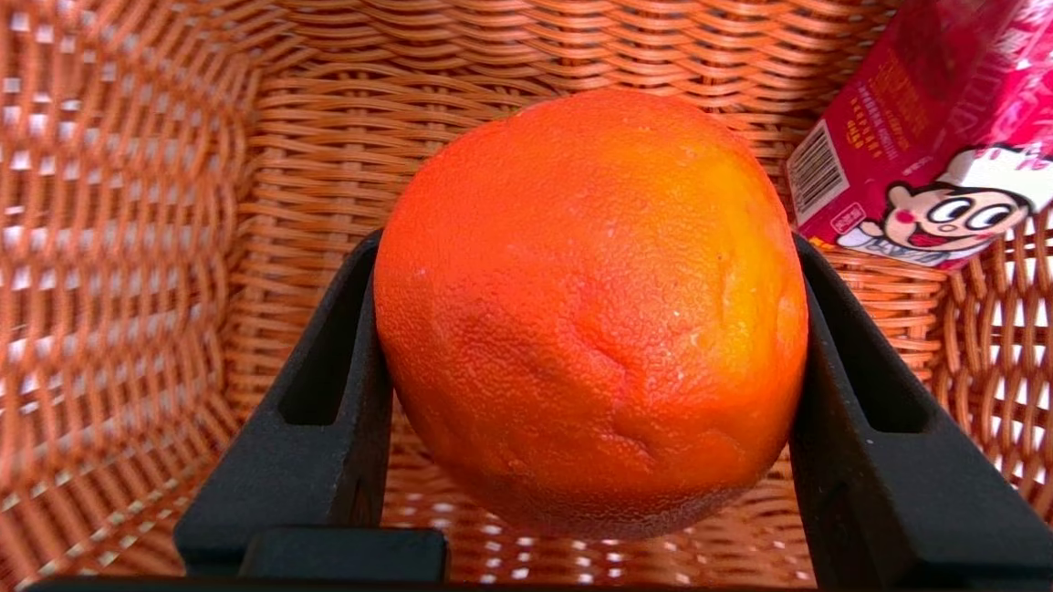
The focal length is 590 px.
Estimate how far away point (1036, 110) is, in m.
0.113
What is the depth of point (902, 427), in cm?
8.2
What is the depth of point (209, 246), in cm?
17.3
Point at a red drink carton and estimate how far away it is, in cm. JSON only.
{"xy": [957, 132], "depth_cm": 12.3}
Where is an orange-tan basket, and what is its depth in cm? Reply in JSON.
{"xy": [207, 89], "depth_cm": 16.7}
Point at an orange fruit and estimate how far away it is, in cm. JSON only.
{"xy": [589, 285], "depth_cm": 7.6}
